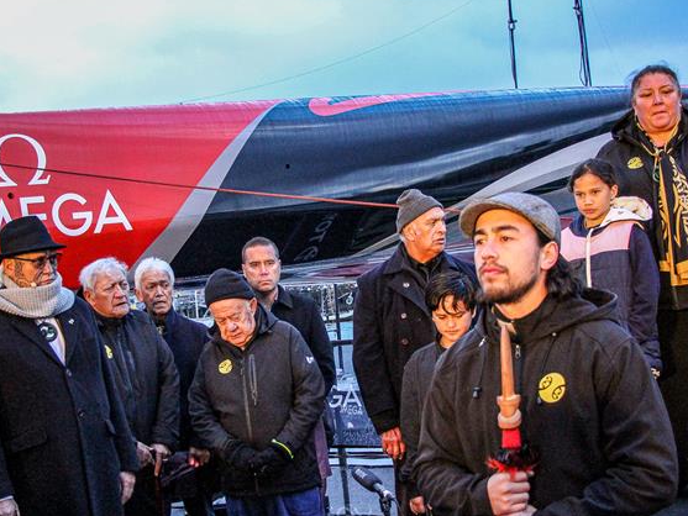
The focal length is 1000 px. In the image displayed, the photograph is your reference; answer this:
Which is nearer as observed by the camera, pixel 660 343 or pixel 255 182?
pixel 660 343

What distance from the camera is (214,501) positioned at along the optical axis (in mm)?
6951

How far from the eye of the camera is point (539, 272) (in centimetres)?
255

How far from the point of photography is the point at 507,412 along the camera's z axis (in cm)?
237

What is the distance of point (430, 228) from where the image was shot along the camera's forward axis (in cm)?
482

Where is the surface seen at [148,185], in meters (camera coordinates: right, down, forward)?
(-1.34, -0.49, 6.85)

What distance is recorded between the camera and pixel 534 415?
245cm

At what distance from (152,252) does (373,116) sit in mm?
1947

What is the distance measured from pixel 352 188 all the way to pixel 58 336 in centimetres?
349

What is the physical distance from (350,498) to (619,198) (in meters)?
3.51

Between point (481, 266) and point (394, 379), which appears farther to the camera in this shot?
point (394, 379)

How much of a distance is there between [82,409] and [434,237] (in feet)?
5.95

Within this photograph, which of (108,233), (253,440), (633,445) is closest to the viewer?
(633,445)

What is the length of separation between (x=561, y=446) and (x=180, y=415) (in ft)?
11.4

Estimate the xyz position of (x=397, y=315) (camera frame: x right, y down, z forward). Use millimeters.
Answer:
(260, 282, 4928)

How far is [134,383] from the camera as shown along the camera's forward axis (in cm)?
515

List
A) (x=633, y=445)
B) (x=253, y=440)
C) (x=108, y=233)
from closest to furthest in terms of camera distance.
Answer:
(x=633, y=445) → (x=253, y=440) → (x=108, y=233)

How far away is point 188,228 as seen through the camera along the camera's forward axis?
22.9 feet

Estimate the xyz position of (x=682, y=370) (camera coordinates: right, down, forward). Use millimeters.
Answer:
(1774, 593, 5312)

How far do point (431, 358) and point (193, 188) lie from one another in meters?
3.16

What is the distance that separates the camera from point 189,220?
6957mm

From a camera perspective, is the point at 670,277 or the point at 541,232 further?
the point at 670,277

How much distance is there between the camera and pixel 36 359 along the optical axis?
415cm
